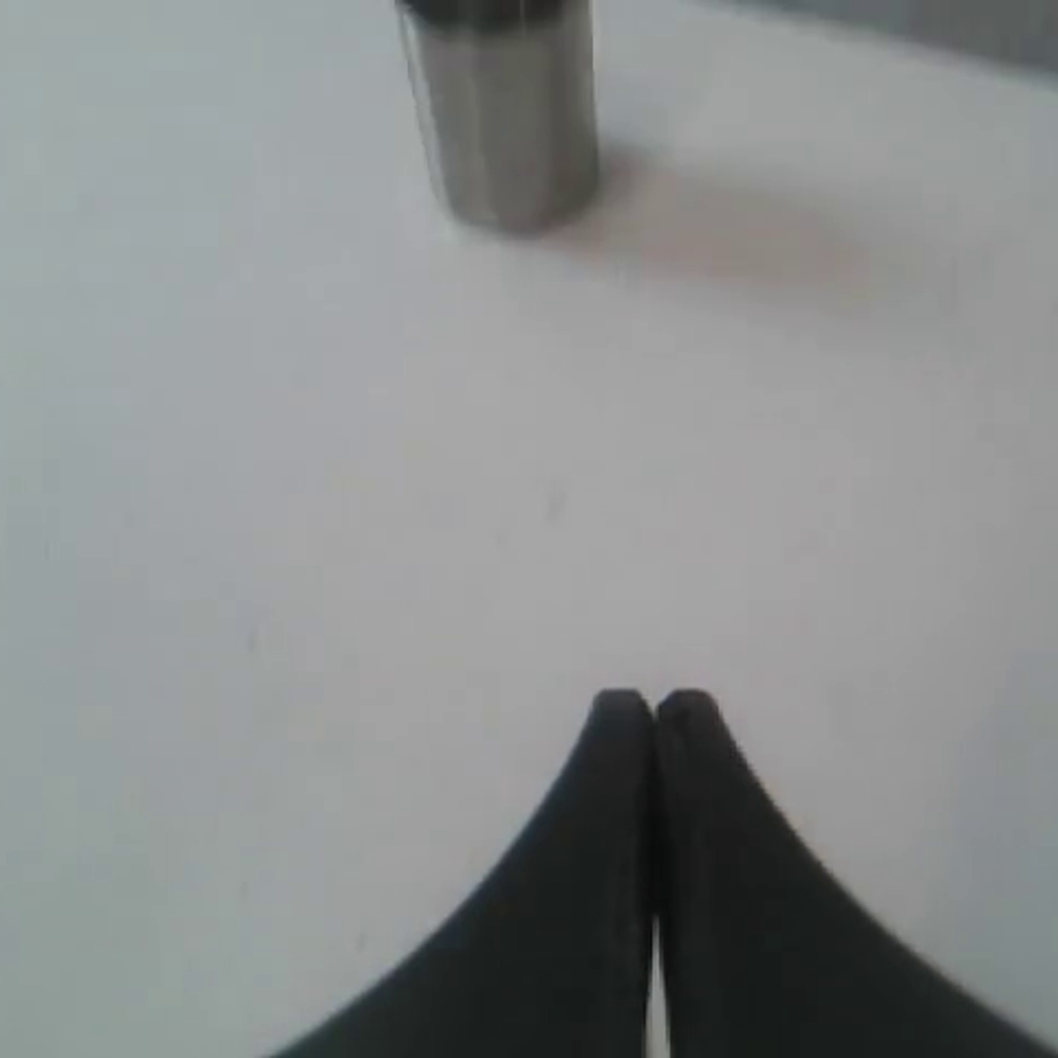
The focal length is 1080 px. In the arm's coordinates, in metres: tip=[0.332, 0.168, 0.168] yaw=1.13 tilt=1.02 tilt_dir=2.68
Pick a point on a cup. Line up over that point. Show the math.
Cup: at (503, 113)
Where the gripper would land: below the picture
Gap right in the picture ~ -0.048 m
Gap up in the picture ~ 0.298 m
Picture right, in the arm's axes = (cos(yaw), sin(yaw)) = (cos(1.13), sin(1.13)) = (0.427, 0.904)
Picture up, in the arm's axes = (-sin(yaw), cos(yaw)) = (-0.904, 0.427)
Move = gap right * picture right + gap up * picture up = -0.048 * (0.427, 0.904) + 0.298 * (-0.904, 0.427) = (-0.290, 0.084) m
Target = tip + move = (0.332, 0.168) + (-0.290, 0.084) = (0.042, 0.252) m
Length of the move = sqrt((-0.290)**2 + 0.084**2) = 0.302 m
Lined up before moving (within 0.02 m)? 0.302 >= 0.02, so no
